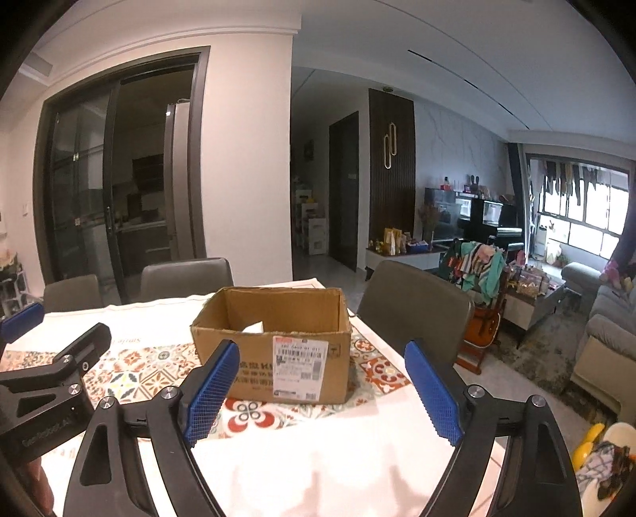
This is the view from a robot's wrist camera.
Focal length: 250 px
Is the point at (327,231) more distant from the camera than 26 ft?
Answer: No.
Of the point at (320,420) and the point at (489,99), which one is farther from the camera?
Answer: The point at (489,99).
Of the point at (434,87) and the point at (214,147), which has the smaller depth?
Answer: The point at (214,147).
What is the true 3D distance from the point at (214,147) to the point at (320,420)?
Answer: 5.1 ft.
